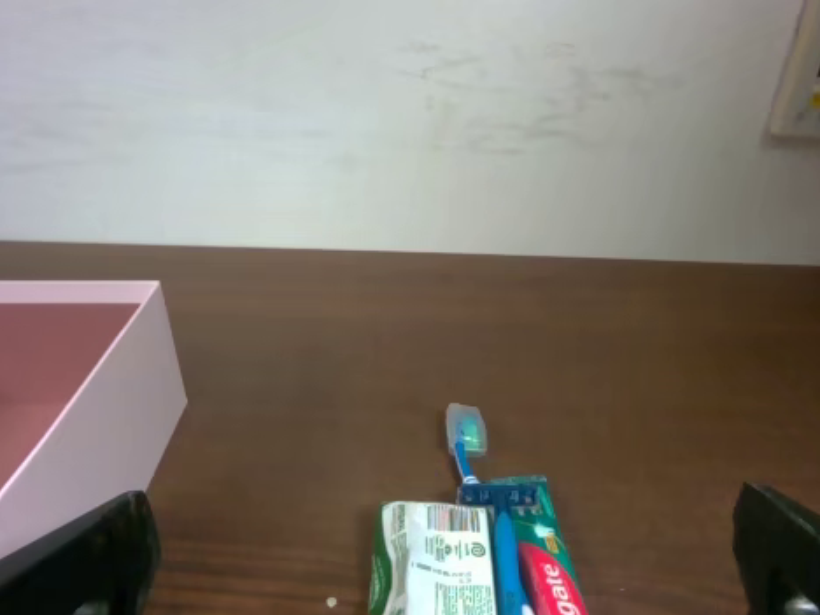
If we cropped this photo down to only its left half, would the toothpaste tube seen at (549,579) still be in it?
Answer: No
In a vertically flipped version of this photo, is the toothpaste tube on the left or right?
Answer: Right
